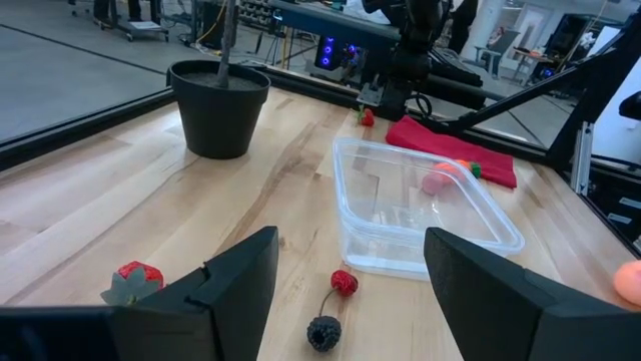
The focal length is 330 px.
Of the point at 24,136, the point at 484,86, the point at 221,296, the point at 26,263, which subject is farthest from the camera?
the point at 484,86

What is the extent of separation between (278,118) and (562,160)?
23.67 inches

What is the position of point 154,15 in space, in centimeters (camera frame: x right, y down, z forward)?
(-168.9, -169.0, 321.4)

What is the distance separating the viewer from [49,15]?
314.8 centimetres

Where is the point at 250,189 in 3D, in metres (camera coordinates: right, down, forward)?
(-0.085, 0.005, 0.380)

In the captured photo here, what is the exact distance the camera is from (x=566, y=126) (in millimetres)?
657

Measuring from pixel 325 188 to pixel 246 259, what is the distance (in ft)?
1.108

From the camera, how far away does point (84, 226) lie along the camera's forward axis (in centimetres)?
27.5

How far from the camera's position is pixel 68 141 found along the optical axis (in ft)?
1.217

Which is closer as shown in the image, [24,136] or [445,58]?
[24,136]

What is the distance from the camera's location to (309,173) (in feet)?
1.423

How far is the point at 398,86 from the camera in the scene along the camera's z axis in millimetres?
686

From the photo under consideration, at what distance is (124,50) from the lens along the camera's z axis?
2764 millimetres

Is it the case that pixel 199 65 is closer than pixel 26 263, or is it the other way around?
pixel 26 263

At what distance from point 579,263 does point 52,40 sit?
3.579 meters

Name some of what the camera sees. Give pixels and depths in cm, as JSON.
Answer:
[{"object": "dark berry", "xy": [323, 332], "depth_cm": 22.8}, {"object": "strawberry", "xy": [344, 283], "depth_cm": 27.3}, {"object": "tupperware", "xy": [421, 217], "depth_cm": 40.1}]

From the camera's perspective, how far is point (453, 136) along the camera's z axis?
2.266 feet
